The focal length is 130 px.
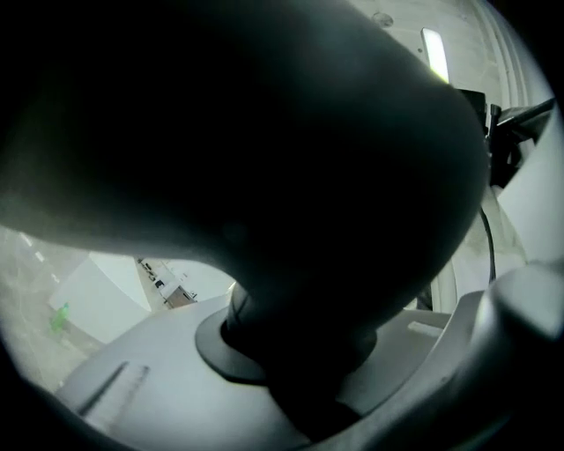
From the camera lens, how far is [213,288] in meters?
3.73

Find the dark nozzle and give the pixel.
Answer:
(265, 133)
